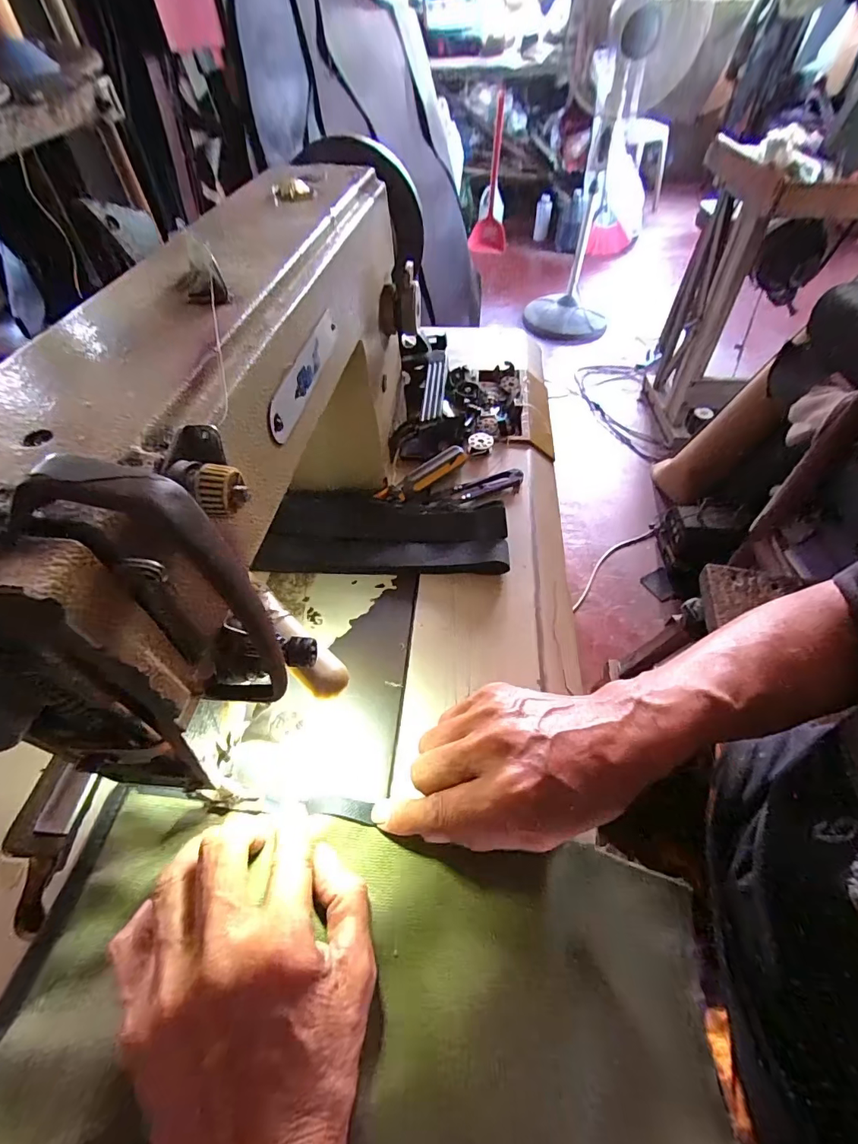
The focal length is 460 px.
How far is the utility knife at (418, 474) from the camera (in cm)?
43.0
